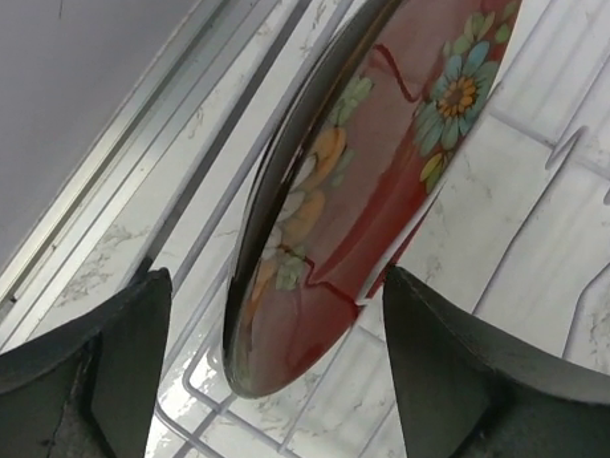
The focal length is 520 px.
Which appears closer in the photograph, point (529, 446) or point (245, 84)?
point (529, 446)

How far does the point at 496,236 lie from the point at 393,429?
10.0 cm

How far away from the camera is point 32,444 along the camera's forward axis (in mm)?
67

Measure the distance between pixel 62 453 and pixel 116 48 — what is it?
0.22m

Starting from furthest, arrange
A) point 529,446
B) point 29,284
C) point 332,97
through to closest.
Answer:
point 29,284 > point 332,97 > point 529,446

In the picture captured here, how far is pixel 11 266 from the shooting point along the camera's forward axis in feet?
0.97

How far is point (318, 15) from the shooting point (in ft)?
0.81

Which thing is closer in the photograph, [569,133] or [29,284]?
[569,133]

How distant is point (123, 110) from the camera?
28.8 cm

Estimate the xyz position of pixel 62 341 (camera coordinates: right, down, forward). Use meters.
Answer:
(-0.043, 0.020, 0.091)

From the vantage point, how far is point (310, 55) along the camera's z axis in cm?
24.8

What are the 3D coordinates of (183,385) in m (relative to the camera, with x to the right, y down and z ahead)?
(-0.059, 0.075, 0.248)

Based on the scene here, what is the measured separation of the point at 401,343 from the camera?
12.7 cm

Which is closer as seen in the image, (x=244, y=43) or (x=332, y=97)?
(x=332, y=97)

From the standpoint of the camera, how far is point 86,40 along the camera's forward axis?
230 millimetres

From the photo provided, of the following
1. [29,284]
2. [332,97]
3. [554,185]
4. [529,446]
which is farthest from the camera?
[29,284]

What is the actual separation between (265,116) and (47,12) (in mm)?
102

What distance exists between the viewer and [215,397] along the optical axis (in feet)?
0.81

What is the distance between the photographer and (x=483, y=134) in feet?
0.80

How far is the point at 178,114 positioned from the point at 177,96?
0.087 ft

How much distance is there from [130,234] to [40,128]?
0.220 feet

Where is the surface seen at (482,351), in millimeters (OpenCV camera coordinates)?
(29, 20, 88)
